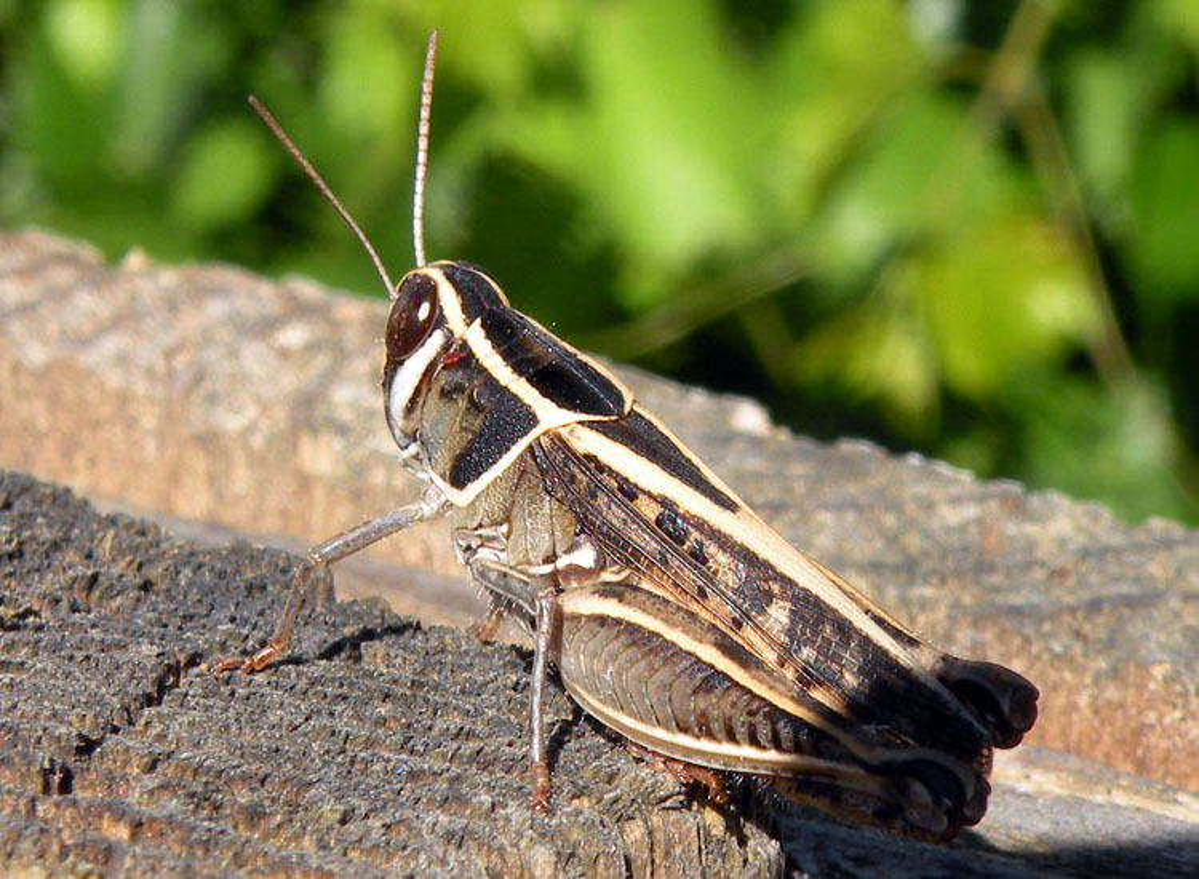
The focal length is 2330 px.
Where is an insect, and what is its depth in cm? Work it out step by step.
Position in the image: (654, 569)
Opposite edges: (258, 109), (974, 819)
Size in the image = sqrt((974 - 258)^2 + (819 - 109)^2) = 1008 px
Actual size ≈ 3.6 cm
Depth = focal length * actual size / size in the image = 2330 * 3.6 / 1008 = 8.3 cm
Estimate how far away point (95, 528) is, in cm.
8.2
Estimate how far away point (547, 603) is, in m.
0.085
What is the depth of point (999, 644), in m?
0.089
